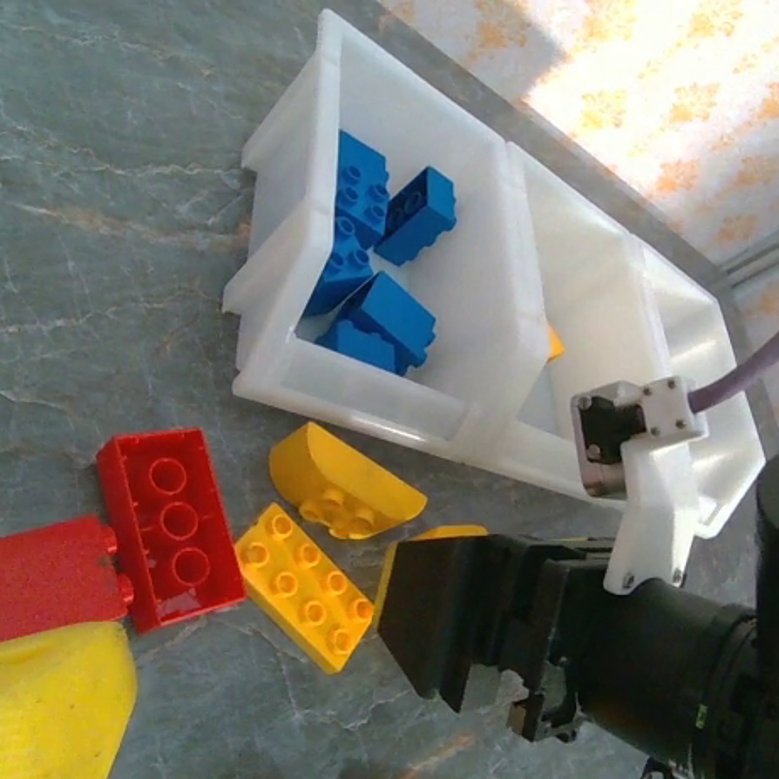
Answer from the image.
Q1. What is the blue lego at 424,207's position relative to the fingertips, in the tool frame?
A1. 16 millimeters left, 14 millimeters up, 293 millimeters forward

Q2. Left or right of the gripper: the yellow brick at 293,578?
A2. left

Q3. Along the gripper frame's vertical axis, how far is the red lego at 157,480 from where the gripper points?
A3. 52 millimeters down

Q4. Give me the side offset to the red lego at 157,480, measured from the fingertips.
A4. 103 millimeters left

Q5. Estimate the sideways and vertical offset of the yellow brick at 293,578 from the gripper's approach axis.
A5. 61 millimeters left, 97 millimeters down

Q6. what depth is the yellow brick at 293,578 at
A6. 253 millimeters

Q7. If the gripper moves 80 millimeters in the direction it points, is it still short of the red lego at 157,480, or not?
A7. yes

